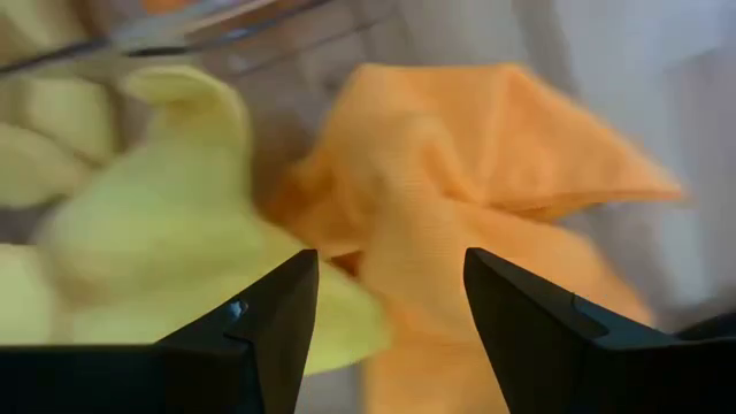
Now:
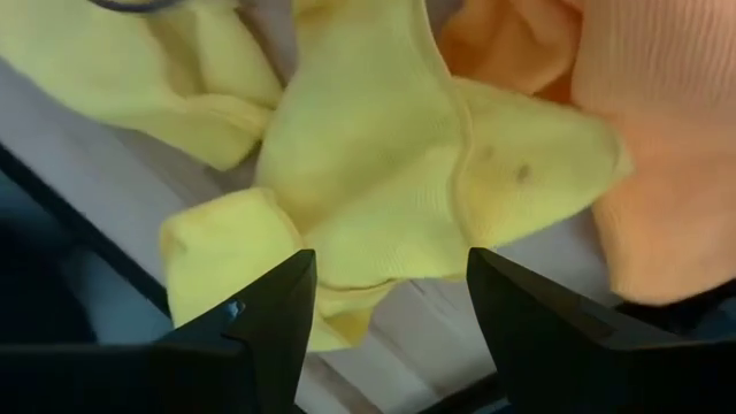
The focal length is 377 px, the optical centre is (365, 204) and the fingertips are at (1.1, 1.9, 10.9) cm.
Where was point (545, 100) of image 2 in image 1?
[339, 265]
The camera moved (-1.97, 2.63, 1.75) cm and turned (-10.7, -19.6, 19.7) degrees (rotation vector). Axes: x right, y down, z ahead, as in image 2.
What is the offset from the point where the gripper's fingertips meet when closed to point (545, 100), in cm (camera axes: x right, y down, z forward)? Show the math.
Match in image 1: (339, 265)
Lens distortion: small
Corrected for the turn = (339, 265) rotated by (10.7, 19.6, -19.7) degrees = (479, 178)
Disparity in y = 178 − 100 = 78 px
Pixels from centre = 178 − 204 = -26 px
Depth = (focal length × move down − pixels from centre × move ahead) ÷ disparity = (377 × 2.63 − (-26) × 1.75) ÷ 78 = (991.51 − (-45.5)) ÷ 78 = 1037.01 ÷ 78 = 13.3 cm
Right of the camera = (x − centre x) × depth ÷ focal length = (545 − 365) × 13.3 ÷ 377 = 6.4 cm
Down from the camera = (y − centre y) × depth ÷ focal length = (100 − 204) × 13.3 ÷ 377 = -3.7 cm
Offset = (right, down, depth) − fingertips = (6.4, -3.7, 13.3) − (1.1, 1.9, 10.9) = (5.3, -5.6, 2.4) cm
Would the fingertips close on that exact spot? no
